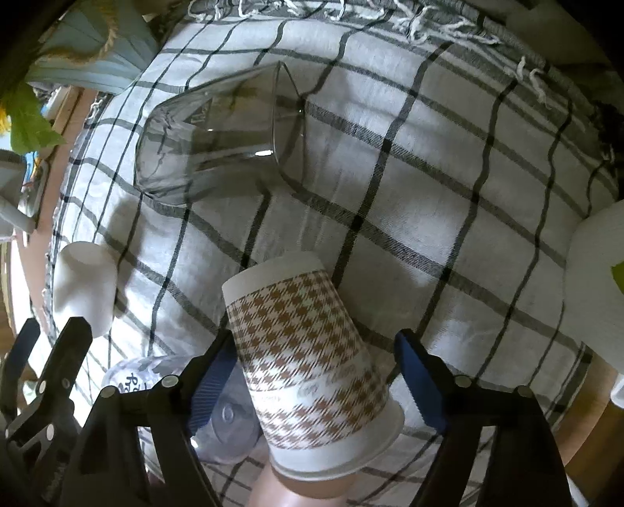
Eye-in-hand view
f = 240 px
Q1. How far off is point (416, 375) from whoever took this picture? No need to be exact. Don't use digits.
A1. eight centimetres

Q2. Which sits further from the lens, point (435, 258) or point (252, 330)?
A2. point (435, 258)

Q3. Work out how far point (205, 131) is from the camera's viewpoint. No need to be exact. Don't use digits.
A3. nine centimetres

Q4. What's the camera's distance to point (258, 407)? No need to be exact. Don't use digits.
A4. nine centimetres

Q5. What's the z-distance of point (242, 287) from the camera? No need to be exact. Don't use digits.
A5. nine centimetres

